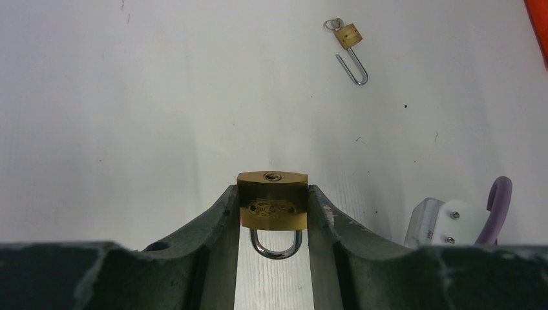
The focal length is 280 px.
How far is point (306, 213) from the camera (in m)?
0.140
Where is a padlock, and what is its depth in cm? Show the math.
Location: (349, 37)
Edge pixels: (343, 27), (354, 44)
Span in the image = √((354 - 343)² + (44 - 27)²) = 20 px
Physical span ≈ 2.8 cm
Depth = focal length · physical span / span in the image = 280 · 2.8 / 20 = 39.2 cm
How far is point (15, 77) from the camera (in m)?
0.251
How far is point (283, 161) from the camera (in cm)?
32.1
